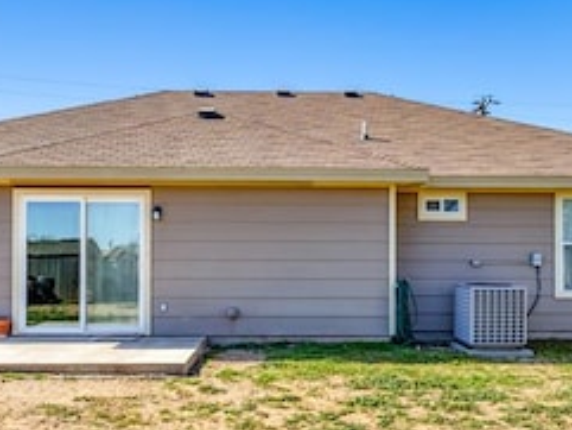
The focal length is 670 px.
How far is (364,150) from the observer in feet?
30.3

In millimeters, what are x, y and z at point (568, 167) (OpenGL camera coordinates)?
(3910, 629, -9300)

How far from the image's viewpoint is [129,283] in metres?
8.66

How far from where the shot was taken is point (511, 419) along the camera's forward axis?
4893 mm

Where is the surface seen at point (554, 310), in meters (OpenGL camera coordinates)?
(3.72, -1.34, -9.19)

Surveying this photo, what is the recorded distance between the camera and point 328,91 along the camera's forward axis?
44.0ft

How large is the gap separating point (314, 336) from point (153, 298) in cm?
216

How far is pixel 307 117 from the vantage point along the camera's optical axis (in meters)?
11.7

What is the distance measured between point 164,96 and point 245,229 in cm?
496

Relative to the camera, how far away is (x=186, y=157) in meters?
8.41

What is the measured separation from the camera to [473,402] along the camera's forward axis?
17.7 ft

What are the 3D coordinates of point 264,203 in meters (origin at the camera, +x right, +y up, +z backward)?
(-0.28, 0.13, -8.67)

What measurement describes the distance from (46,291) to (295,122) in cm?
500

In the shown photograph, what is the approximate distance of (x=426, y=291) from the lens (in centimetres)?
914

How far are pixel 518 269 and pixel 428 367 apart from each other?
2.94 meters

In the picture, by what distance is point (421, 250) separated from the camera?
9179 millimetres
